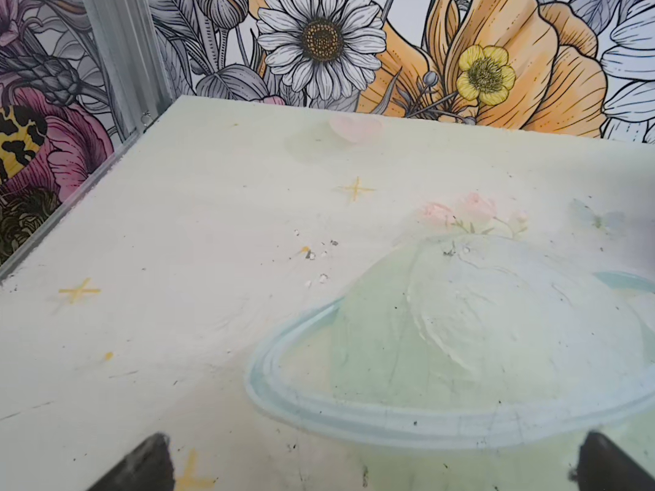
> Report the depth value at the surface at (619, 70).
approximately 14.2 inches
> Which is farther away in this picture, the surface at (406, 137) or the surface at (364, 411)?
the surface at (406, 137)
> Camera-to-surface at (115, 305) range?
approximately 10.4 inches
